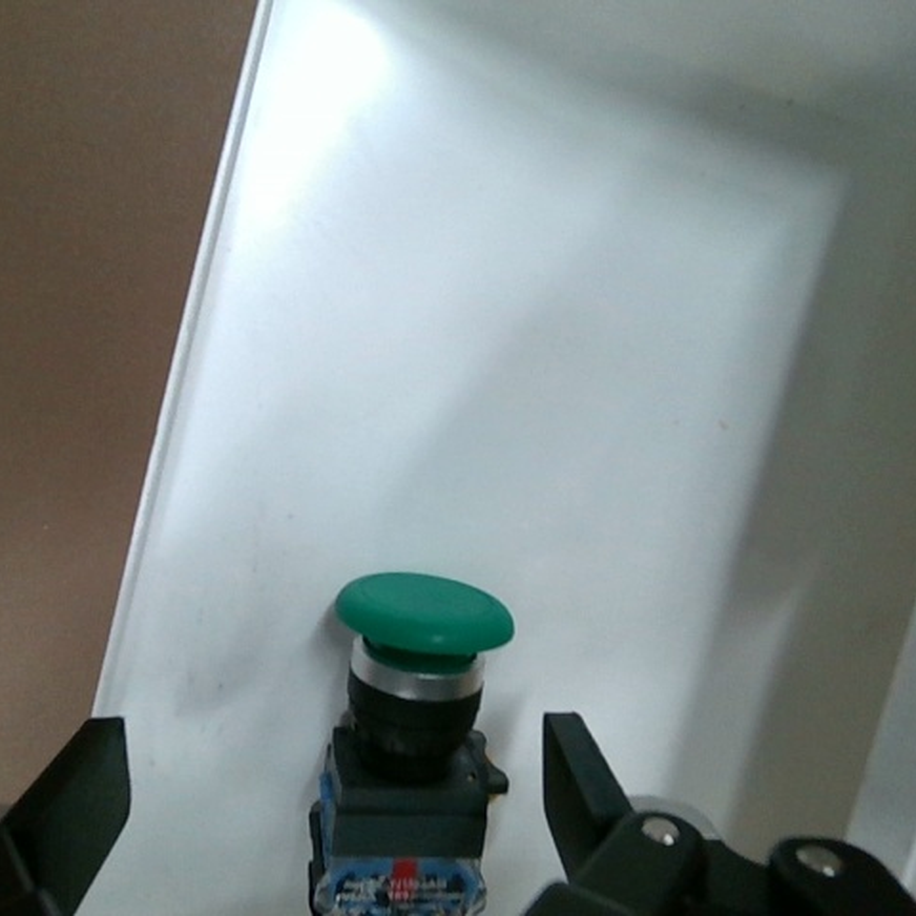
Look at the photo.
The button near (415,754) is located 2.1 centimeters from the end effector's fingertips.
